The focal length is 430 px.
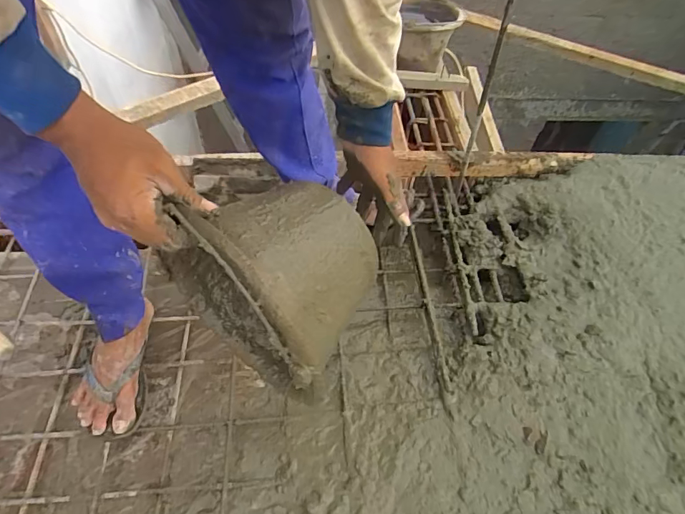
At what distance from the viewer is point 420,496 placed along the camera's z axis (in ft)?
2.12

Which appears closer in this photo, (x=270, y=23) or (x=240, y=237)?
(x=240, y=237)

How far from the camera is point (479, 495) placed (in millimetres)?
644

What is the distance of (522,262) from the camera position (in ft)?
2.90

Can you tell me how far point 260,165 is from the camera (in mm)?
954

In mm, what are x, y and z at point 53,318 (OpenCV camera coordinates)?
(-554, 117, 839)

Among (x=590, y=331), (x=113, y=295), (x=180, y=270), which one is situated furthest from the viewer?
(x=590, y=331)

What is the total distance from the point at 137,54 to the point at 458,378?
7.593 ft

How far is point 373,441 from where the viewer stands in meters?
0.69

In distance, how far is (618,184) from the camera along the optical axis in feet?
3.18

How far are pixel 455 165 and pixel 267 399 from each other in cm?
65.1

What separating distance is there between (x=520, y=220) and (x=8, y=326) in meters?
1.06

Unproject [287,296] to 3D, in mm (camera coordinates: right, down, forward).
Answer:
(-48, 34, 377)

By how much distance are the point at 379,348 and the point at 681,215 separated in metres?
0.75

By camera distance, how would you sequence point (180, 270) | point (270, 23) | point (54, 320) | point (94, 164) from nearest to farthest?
1. point (94, 164)
2. point (180, 270)
3. point (270, 23)
4. point (54, 320)

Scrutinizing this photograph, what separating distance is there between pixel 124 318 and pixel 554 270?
2.639 feet

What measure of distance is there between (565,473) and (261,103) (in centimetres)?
74.1

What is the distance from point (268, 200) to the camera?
0.44 metres

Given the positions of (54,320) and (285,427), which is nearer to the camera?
(285,427)

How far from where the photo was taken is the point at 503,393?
0.72 meters

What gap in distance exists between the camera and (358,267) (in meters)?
0.46

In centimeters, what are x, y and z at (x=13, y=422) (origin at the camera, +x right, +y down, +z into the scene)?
(-55.0, 27.6, 73.4)

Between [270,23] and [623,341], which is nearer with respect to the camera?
[270,23]
